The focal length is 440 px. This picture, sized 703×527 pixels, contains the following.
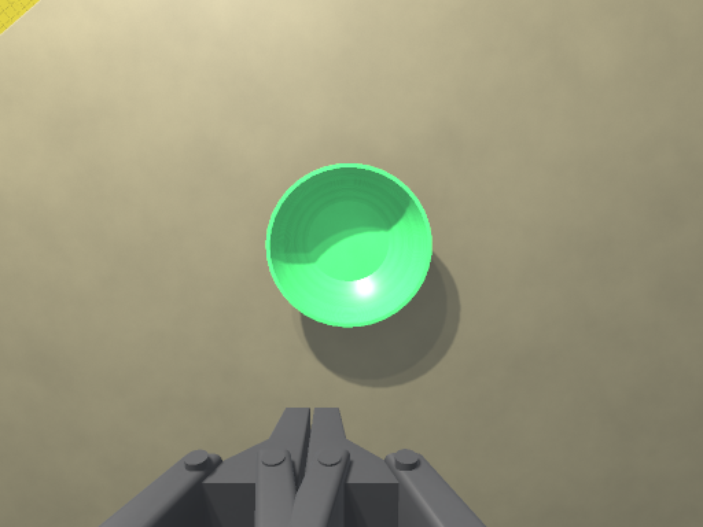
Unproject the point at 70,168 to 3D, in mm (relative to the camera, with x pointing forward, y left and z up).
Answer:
(348, 223, 76)

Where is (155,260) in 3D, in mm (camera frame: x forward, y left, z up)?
(364, 162, 3)

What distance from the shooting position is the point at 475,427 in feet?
1.313

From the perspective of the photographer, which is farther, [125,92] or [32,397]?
[32,397]

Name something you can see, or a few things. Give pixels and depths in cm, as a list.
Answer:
- bowl (349, 244): 36.0 cm

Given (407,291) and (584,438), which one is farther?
(584,438)

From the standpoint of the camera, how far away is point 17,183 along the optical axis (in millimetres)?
349

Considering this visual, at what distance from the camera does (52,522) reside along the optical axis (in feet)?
1.355

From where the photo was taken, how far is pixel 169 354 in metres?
0.381

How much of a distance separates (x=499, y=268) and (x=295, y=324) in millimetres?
179

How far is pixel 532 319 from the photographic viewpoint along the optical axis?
380mm

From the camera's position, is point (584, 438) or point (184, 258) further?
point (584, 438)

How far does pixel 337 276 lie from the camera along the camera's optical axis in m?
0.365

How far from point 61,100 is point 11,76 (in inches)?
1.54

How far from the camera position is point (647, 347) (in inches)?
15.25

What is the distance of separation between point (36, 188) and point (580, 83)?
1.435ft

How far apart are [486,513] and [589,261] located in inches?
10.09

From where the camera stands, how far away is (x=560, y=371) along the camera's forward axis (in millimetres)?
390
